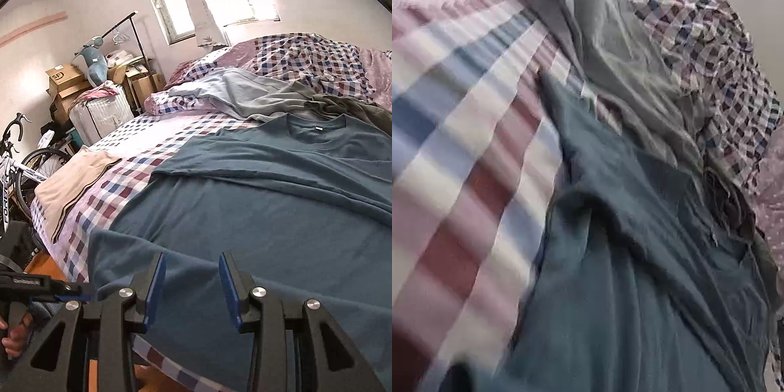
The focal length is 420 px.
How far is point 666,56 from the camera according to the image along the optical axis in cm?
80.0

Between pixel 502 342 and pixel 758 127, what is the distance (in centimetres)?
109.9

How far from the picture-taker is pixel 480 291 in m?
0.156

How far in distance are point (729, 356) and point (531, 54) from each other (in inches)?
14.12

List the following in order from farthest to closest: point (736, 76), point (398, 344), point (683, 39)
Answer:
point (736, 76) > point (683, 39) > point (398, 344)

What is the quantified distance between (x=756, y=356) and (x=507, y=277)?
495mm

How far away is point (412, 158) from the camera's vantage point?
16.3 centimetres

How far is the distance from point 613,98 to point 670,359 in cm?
38.8

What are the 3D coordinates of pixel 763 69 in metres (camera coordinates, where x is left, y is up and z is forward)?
(-0.669, 0.494, 1.392)

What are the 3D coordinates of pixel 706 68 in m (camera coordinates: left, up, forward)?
(-0.292, 0.310, 0.930)

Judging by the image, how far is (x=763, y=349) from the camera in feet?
1.856

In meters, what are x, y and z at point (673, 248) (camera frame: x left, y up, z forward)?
(-0.078, -0.043, 0.369)

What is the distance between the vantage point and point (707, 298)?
1.286 feet

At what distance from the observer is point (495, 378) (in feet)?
0.412

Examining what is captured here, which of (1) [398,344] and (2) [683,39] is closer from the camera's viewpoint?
(1) [398,344]

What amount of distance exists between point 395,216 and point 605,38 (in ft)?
1.933

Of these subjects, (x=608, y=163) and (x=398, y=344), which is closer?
(x=398, y=344)

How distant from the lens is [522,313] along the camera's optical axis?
168 mm

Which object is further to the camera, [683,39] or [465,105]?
[683,39]

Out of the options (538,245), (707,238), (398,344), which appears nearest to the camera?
(398,344)

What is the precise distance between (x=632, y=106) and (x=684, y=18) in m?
0.442

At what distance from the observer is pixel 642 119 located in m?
0.577

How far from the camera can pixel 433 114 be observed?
0.621ft
